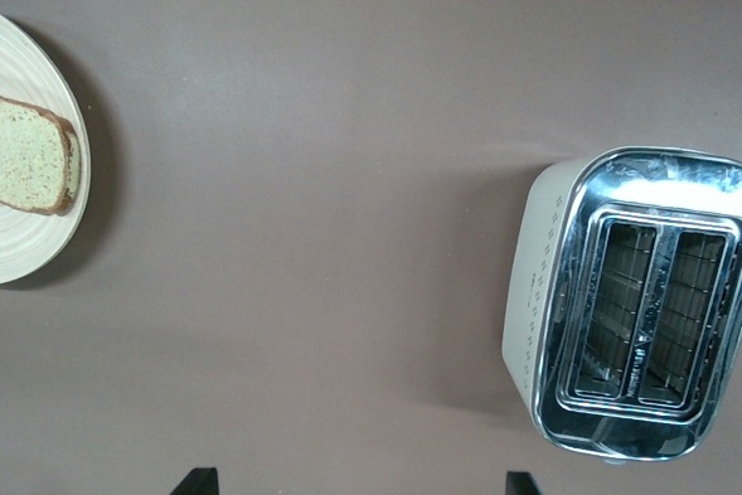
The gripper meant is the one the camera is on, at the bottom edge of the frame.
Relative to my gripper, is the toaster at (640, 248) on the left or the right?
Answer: right
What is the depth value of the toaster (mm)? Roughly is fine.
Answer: 377
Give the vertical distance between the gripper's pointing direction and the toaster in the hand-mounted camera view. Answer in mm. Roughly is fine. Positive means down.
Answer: -78
